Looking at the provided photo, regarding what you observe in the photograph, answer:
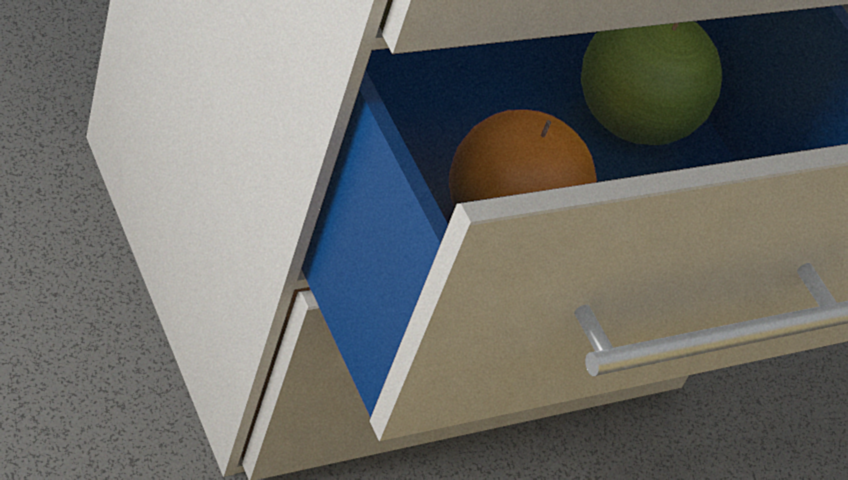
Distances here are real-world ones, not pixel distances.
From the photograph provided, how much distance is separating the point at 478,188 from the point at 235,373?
181 millimetres

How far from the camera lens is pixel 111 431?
1043 mm

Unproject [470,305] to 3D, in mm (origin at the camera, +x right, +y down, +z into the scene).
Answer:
(20, 29, 802)

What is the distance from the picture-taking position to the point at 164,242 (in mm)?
1076

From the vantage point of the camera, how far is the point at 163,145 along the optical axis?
3.451 feet

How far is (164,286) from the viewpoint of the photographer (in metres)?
1.088

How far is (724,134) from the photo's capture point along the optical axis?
3.508ft

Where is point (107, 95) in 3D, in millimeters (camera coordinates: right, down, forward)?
(-197, -90, 1134)

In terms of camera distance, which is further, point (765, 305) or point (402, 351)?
point (765, 305)

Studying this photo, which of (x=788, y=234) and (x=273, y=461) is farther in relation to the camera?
(x=273, y=461)

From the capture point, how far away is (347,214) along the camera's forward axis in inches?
34.03

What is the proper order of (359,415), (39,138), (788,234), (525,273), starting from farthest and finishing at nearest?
(39,138), (359,415), (788,234), (525,273)

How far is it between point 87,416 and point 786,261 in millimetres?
412

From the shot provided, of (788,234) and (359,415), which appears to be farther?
(359,415)

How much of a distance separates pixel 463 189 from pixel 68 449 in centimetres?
28.1

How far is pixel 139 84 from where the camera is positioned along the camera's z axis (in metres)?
1.075

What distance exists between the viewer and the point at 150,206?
42.90 inches

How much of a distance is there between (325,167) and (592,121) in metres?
0.247

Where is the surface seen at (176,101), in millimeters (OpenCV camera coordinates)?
(-139, -78, 1021)

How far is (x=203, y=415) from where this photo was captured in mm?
1058

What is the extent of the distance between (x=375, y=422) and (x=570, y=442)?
0.936 feet

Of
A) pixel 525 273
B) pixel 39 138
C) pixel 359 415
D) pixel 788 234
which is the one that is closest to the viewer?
pixel 525 273

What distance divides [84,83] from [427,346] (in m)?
0.490
